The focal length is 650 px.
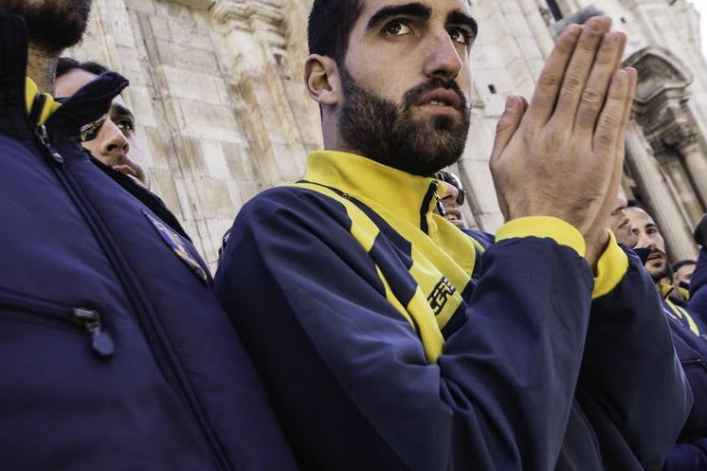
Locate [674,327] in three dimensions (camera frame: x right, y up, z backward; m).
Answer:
(1.38, -0.40, -2.89)

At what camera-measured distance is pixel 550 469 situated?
1035 millimetres

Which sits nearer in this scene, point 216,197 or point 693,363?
point 693,363

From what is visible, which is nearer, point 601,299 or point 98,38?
point 601,299

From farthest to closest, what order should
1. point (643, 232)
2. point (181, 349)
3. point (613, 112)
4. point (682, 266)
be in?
point (682, 266)
point (643, 232)
point (613, 112)
point (181, 349)

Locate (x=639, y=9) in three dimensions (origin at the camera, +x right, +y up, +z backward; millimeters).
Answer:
(9062, 7172, -22012)

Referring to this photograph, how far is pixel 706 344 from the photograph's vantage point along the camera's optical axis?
9.88ft

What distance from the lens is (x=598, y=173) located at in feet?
4.50

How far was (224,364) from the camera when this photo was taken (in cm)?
103

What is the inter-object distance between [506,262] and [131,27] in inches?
289

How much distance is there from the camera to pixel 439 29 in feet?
6.15

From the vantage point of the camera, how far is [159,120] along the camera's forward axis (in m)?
7.45

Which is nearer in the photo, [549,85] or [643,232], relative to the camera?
[549,85]

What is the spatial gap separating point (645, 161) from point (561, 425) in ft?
52.8

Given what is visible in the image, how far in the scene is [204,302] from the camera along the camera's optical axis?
112 centimetres

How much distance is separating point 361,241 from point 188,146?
260 inches

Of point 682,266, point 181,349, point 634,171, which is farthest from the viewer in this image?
point 634,171

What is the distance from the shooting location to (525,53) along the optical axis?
12.4 meters

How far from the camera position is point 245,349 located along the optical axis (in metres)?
1.22

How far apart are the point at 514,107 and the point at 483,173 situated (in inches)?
341

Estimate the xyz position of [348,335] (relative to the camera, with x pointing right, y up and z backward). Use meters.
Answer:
(-0.01, -0.16, -1.06)

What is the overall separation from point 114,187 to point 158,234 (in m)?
0.12

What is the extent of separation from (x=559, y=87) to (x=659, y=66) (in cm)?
1791
